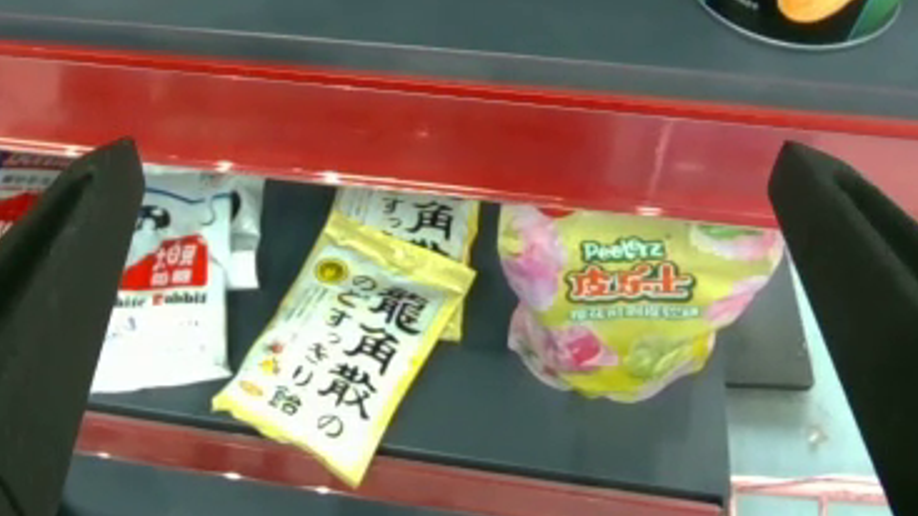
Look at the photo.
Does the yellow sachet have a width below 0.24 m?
yes
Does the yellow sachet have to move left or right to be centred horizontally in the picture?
right
